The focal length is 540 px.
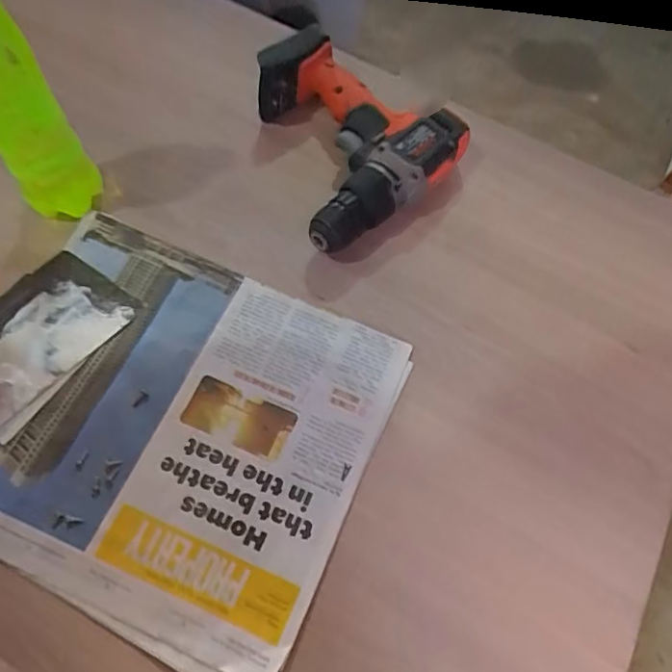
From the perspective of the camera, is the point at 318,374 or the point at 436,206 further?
the point at 436,206

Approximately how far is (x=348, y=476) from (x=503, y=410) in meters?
0.139

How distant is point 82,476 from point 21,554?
62 millimetres

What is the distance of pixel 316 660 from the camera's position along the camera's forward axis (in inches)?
14.30

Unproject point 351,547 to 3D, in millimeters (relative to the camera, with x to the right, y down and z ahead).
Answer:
(11, 150, 388)

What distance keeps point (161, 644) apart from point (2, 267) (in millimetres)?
342

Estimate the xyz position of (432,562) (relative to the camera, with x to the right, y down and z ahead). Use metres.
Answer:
(0.070, 0.163, 0.392)

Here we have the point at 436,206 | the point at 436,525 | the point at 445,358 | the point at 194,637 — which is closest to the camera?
the point at 194,637

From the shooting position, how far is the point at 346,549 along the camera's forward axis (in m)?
0.386

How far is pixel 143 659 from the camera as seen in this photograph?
0.355m

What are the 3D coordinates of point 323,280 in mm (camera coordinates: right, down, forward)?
(-11, -51, 499)

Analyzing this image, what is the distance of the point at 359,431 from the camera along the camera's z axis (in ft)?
1.391

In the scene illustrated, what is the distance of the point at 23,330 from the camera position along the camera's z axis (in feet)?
1.445

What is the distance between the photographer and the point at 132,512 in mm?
391

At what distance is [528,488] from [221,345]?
0.874ft

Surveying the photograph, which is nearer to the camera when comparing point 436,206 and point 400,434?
point 400,434

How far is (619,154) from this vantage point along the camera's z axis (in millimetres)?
1770

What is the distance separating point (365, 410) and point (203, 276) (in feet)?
0.587

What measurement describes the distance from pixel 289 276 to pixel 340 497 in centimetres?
20.5

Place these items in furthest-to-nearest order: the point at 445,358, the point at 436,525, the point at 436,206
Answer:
1. the point at 436,206
2. the point at 445,358
3. the point at 436,525

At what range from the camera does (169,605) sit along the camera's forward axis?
1.209ft

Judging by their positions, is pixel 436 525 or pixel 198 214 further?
pixel 198 214

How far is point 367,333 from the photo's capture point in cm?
45.9
